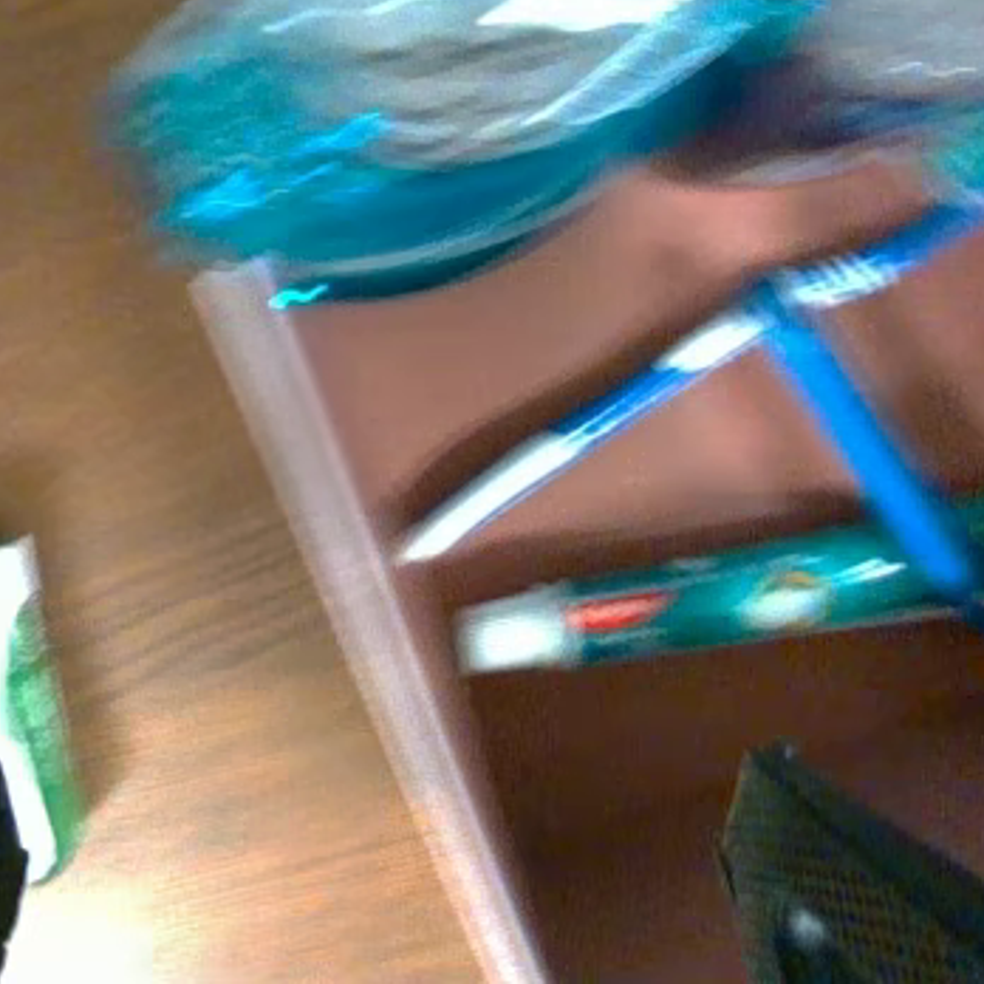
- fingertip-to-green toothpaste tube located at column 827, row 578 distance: 16.7 cm
